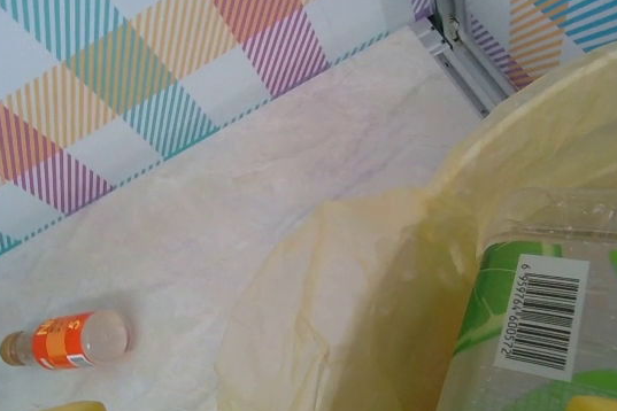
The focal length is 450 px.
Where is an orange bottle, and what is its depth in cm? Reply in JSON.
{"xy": [70, 339], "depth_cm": 45.7}
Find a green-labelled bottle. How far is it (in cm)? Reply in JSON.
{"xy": [563, 378], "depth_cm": 10.3}
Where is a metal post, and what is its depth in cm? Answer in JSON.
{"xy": [460, 39], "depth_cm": 55.6}
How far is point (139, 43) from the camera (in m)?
0.497
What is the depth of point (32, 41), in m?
0.461
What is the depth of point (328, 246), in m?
0.115
